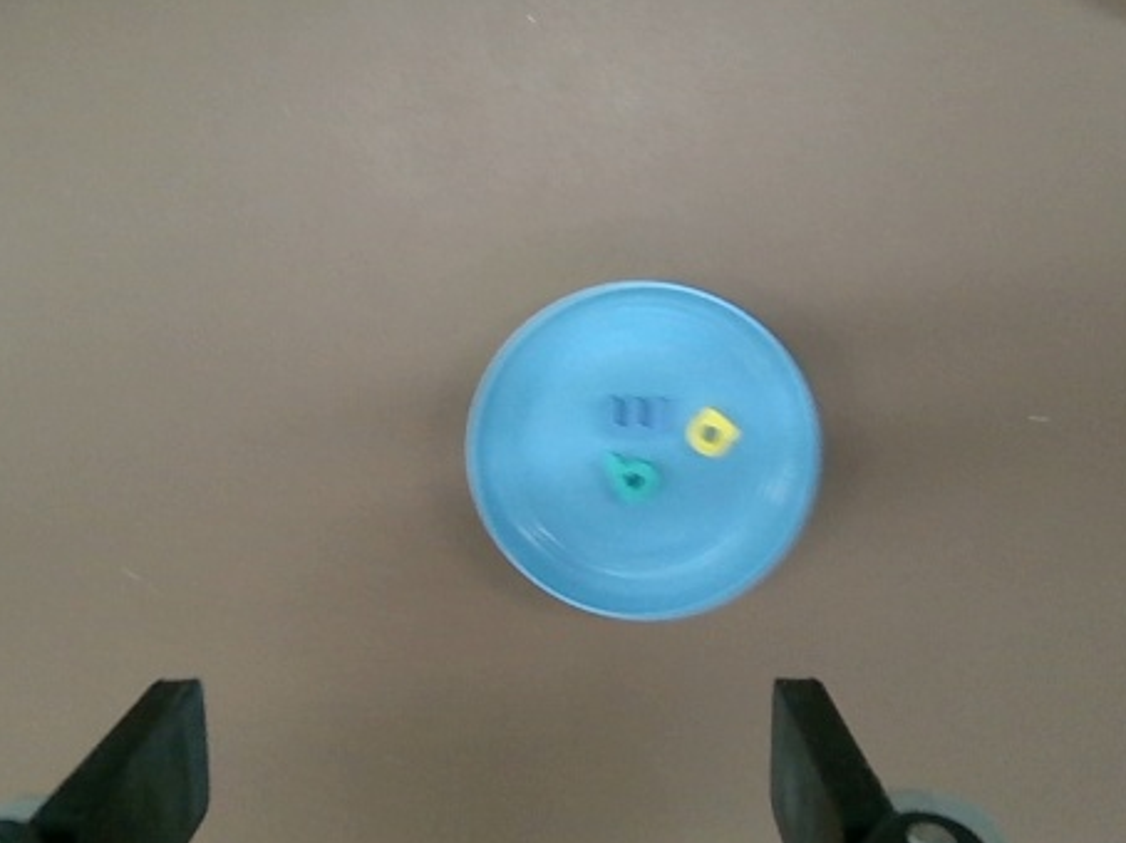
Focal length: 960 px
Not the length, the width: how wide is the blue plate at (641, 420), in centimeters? 20.0cm
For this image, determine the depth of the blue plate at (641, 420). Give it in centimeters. That's 56.1cm.
